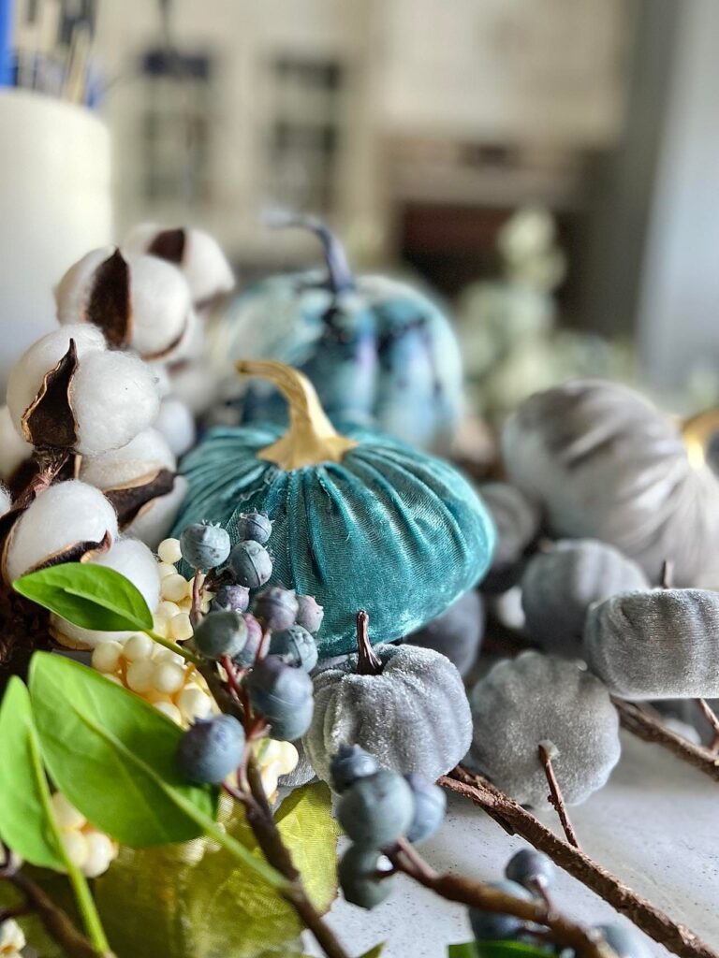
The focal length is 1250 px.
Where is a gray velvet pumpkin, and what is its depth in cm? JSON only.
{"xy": [392, 712], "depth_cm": 33.1}
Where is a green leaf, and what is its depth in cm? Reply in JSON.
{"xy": [114, 756], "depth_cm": 28.7}
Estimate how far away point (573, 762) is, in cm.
36.6
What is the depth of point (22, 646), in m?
0.332
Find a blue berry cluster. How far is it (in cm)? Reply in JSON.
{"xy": [248, 645], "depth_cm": 30.1}
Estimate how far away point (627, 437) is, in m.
0.469
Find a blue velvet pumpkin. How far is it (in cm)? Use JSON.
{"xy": [345, 514], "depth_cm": 36.7}
